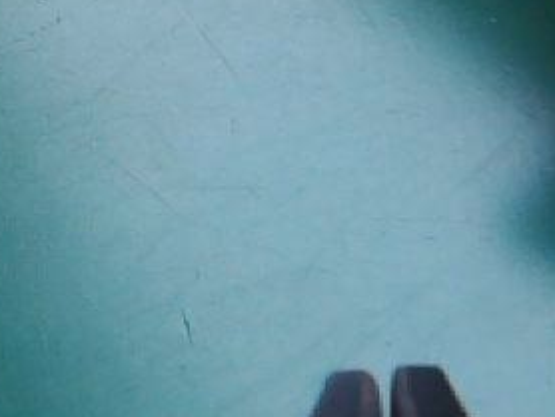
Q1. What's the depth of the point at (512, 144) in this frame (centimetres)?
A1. Approximately 31.1 cm.

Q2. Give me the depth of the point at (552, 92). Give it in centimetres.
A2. Approximately 32.1 cm.

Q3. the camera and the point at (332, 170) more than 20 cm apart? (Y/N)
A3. Y.

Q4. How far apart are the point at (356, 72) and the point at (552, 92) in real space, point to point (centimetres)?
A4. Approximately 6.6 cm.

